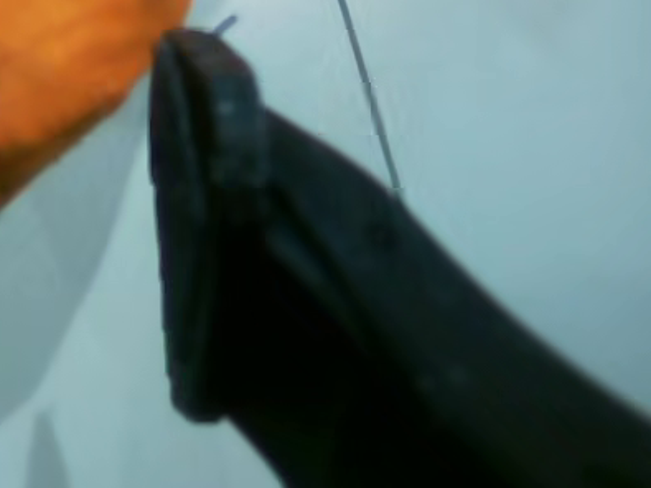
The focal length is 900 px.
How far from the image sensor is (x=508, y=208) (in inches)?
9.94

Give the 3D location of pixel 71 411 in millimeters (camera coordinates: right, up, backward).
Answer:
(-54, -36, -190)

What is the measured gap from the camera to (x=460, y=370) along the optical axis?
6.9 centimetres

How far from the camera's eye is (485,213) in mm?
249

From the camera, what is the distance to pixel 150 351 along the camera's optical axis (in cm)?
20.0

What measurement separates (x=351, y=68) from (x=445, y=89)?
2.7cm

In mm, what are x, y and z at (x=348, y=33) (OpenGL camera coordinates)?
(5, 53, -234)

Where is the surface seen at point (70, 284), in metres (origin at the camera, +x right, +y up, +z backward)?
(-0.056, -0.009, -0.192)

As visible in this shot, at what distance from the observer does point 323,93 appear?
0.749 ft

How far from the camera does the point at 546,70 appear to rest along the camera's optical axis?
0.264 meters

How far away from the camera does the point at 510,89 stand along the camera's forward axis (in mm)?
257

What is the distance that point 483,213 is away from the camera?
0.248 m

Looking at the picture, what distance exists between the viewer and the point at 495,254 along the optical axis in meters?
0.249

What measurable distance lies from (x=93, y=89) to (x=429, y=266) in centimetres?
12.0
